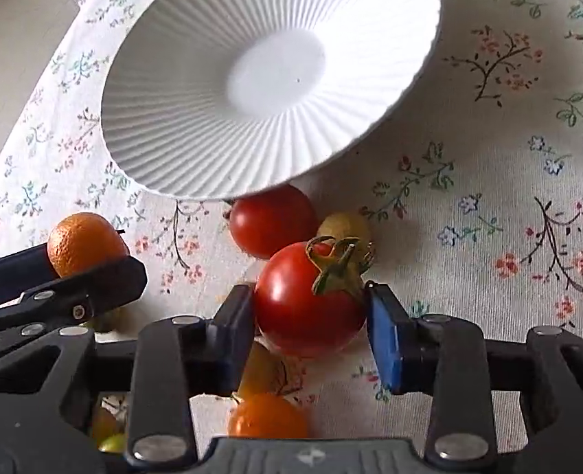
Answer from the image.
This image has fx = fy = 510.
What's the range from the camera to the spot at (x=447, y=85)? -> 25.4 centimetres.
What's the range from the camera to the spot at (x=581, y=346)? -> 8.1 centimetres.
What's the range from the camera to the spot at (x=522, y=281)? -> 20.5 centimetres.
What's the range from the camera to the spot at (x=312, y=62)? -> 29.1 centimetres.
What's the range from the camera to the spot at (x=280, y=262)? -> 13.4 centimetres.
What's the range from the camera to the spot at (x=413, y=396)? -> 20.4 centimetres.
